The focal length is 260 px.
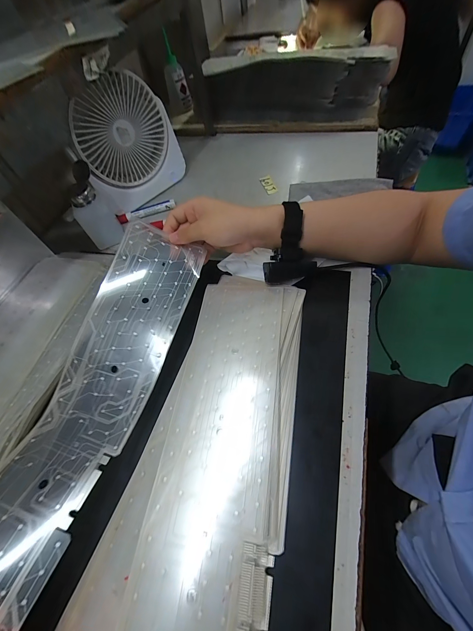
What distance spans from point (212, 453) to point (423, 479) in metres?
0.315

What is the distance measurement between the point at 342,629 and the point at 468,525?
0.562 ft

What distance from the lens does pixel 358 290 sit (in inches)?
14.38

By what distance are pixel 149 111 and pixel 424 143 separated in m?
0.998

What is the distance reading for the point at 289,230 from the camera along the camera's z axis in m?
0.335

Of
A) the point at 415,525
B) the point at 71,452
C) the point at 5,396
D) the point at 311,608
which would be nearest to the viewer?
the point at 311,608

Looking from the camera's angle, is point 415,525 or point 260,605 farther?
point 415,525

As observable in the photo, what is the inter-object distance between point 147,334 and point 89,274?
156 millimetres

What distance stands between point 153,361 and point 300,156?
515mm

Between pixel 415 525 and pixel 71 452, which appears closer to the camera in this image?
pixel 71 452

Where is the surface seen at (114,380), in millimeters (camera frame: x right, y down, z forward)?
(-145, 78, 313)

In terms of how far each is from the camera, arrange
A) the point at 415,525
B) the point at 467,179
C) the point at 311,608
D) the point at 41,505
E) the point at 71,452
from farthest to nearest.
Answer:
the point at 467,179
the point at 415,525
the point at 71,452
the point at 41,505
the point at 311,608

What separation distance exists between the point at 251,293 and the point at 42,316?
0.289 meters

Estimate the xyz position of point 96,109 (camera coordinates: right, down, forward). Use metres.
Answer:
(-0.217, -0.318, 0.412)

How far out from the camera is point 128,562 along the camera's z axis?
9.28 inches

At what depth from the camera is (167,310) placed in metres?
0.346

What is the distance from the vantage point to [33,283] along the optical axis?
40.7 cm

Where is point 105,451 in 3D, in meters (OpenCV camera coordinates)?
(-0.135, 0.141, 0.273)

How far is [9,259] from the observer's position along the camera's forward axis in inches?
15.87

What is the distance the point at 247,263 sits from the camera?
40.0 centimetres

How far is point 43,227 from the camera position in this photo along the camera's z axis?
0.592 meters

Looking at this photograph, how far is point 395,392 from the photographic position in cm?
52.2

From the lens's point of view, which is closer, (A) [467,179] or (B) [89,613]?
(B) [89,613]
